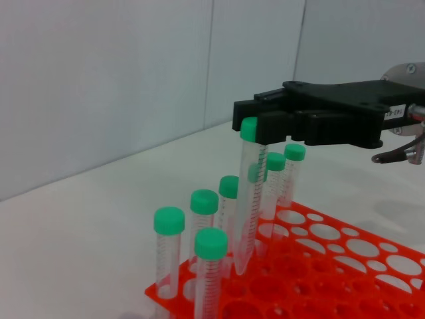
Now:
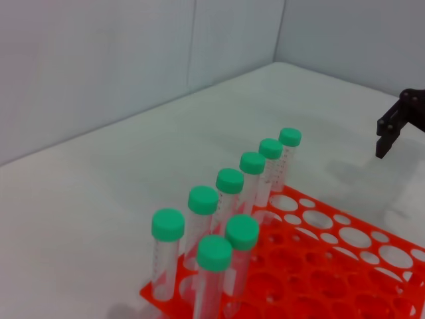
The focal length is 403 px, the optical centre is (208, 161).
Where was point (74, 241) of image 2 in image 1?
[89, 256]
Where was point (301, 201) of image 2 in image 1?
[308, 215]
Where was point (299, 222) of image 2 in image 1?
[306, 233]
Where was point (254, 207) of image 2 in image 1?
[261, 219]
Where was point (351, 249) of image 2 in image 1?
[358, 258]
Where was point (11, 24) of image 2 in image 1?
[39, 61]
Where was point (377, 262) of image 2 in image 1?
[384, 269]
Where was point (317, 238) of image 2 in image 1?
[324, 249]
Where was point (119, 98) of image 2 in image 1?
[138, 131]
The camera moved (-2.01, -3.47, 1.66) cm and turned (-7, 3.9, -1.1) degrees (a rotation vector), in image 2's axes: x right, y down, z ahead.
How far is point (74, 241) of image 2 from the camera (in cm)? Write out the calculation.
Match in image 1: (89, 256)
Lens distortion: small
Corrected for the turn = (89, 256) rotated by (7, -3.9, 1.1) degrees = (60, 204)
Shift in y = 204 − 241 = -37 px
Pixels from centre = 204 − 161 = 43 px
Depth = (focal length × move down − pixels from centre × move ahead) / shift = (403 × (-3.47) − 43 × 1.66) / (-37) = (-1398.41 − 71.38) / (-37) = -1469.79 / (-37) = 39.7 cm
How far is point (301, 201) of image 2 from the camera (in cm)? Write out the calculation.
Match in image 1: (308, 215)
Lens distortion: small
Corrected for the turn = (308, 215) rotated by (7, -3.9, 1.1) degrees = (278, 167)
Shift in y = 167 − 201 = -34 px
Pixels from centre = 167 − 161 = 6 px
Depth = (focal length × move down − pixels from centre × move ahead) / shift = (403 × (-3.47) − 6 × 1.66) / (-34) = (-1398.41 − 9.96) / (-34) = -1408.37 / (-34) = 41.4 cm
